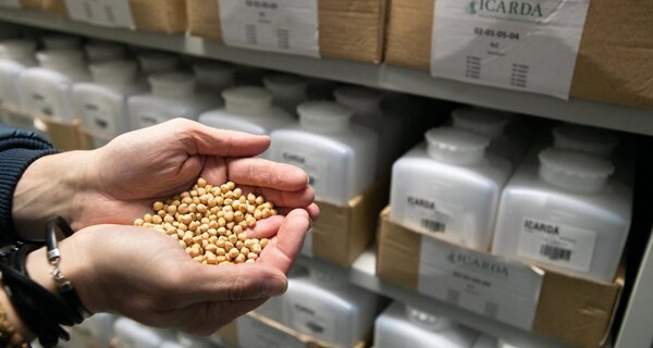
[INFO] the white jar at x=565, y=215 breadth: 3.9 inches.
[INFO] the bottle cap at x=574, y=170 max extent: 2.2 inches.
